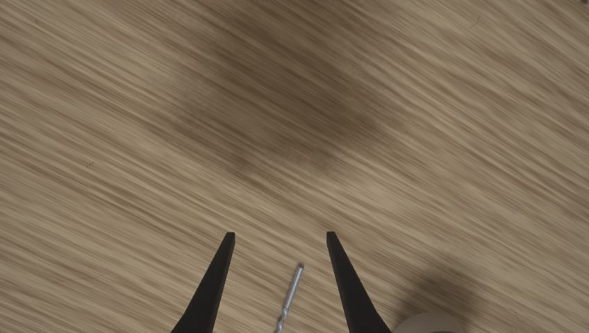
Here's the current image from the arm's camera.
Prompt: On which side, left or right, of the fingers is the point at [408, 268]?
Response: Right.

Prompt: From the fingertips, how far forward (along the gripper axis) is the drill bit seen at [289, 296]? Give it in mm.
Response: 39 millimetres.

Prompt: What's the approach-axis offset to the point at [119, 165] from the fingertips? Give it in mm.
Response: 45 millimetres.

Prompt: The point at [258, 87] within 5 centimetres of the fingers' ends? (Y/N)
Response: N.

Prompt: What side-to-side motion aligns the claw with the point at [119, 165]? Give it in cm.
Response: Left: 7.5 centimetres.

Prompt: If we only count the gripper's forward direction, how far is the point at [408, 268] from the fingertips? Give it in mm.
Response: 42 millimetres.

